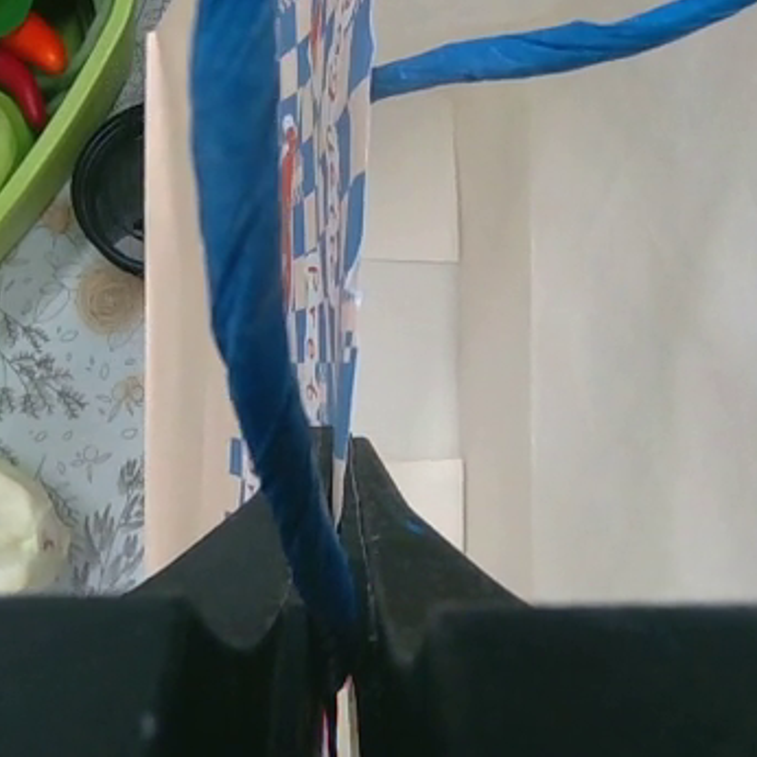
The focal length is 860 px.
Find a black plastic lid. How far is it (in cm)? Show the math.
Position in the image: (106, 189)
Edge pixels: (107, 119), (107, 259)
Size in the image = 259 − 119 = 140 px
Real size ≈ 7.3 cm
Depth = focal length × real size / size in the image = 860 × 7.3 / 140 = 44.8 cm
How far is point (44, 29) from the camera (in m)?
0.41
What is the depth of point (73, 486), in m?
0.46
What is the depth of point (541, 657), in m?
0.03
